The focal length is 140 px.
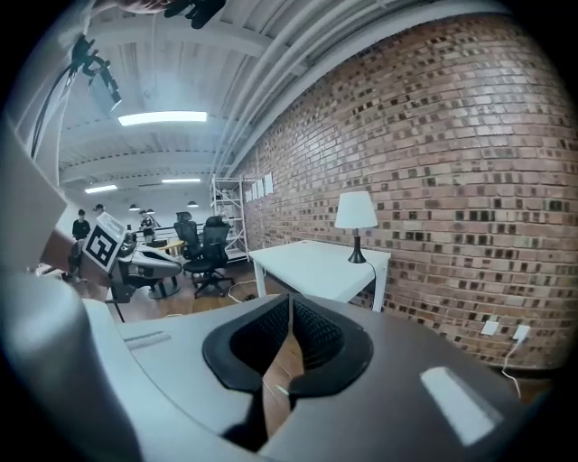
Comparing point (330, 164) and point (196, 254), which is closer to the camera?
point (330, 164)

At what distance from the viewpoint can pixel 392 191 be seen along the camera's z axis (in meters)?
0.704

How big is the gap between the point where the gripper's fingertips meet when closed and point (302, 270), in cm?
57.7

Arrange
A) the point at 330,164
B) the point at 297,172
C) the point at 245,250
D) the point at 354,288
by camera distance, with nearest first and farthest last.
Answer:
1. the point at 354,288
2. the point at 330,164
3. the point at 297,172
4. the point at 245,250

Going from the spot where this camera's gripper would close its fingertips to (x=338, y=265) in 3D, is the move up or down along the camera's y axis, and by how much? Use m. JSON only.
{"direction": "down", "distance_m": 0.145}

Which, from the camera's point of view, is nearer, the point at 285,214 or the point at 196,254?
the point at 285,214

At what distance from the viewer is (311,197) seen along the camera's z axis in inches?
49.88

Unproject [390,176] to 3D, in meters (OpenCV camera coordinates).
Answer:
(0.605, -0.310, 0.697)

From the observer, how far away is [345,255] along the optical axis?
79.6cm

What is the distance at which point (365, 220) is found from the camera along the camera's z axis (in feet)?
1.887

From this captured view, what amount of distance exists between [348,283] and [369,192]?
2.099 ft

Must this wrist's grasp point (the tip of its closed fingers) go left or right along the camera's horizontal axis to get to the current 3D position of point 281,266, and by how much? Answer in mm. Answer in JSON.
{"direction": "left", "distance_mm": 48}

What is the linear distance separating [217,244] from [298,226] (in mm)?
1134

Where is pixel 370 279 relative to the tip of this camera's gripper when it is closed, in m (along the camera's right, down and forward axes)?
(0.386, 0.197, 0.469)

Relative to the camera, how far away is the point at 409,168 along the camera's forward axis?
0.597 metres

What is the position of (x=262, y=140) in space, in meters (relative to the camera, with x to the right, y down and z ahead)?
(-0.465, -1.387, 1.936)

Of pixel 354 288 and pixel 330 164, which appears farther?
pixel 330 164

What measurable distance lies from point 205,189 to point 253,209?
151.77 inches

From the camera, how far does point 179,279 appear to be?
2000 mm

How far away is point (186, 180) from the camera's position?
11.406 feet

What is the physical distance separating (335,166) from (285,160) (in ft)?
2.374

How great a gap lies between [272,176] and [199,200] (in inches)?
178.81

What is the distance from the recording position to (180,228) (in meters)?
2.028

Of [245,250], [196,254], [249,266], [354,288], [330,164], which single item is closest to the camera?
[354,288]

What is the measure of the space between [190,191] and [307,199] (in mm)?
5403

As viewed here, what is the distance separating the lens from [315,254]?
896mm

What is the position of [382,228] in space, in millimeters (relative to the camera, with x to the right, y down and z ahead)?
(585, 11, 783)
